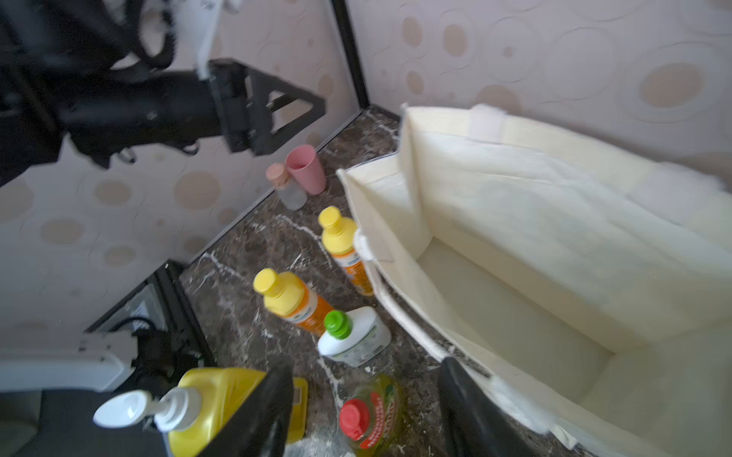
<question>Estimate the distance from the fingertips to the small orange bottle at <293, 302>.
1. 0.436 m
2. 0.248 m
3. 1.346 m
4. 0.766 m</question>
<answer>2</answer>
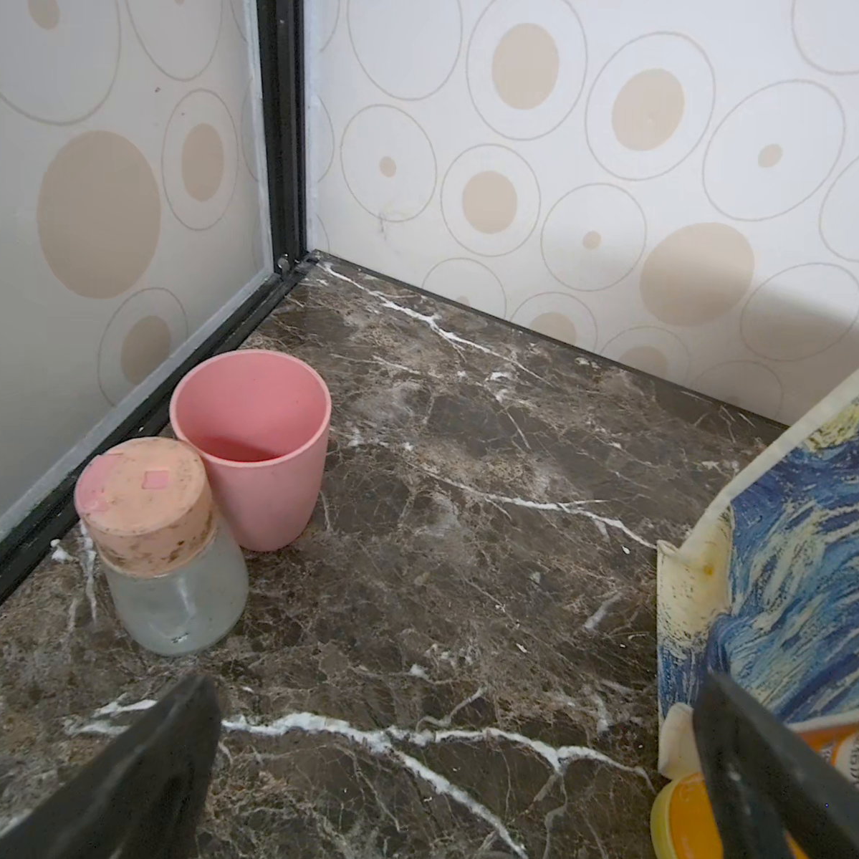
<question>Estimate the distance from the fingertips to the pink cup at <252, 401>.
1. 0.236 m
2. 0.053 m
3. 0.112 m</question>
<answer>1</answer>
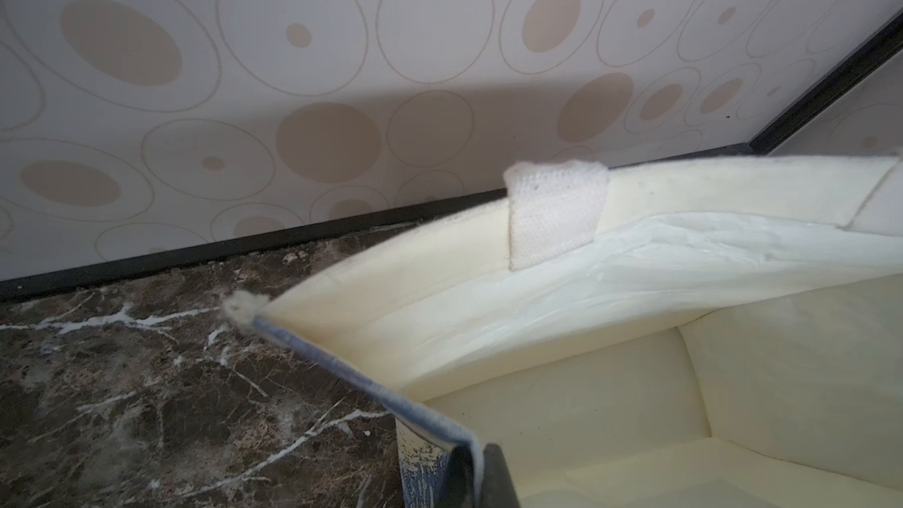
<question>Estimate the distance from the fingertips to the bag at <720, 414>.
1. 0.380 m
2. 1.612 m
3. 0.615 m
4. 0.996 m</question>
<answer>1</answer>
